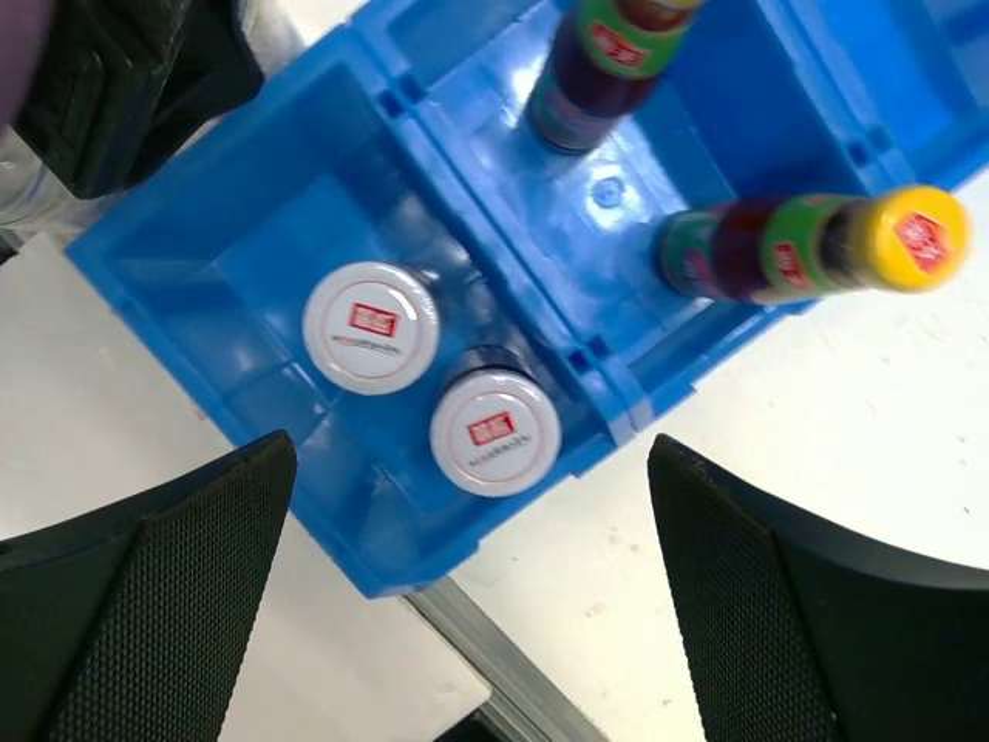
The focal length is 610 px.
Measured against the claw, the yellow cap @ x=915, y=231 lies right.
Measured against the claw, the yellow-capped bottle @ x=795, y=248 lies right.
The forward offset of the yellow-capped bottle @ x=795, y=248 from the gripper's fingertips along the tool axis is 10.2 cm.
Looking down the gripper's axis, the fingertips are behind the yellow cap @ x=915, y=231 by 7.2 cm.
